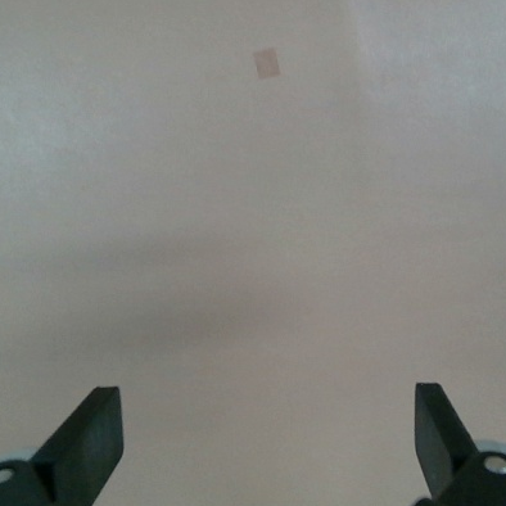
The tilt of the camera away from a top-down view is 15 deg.
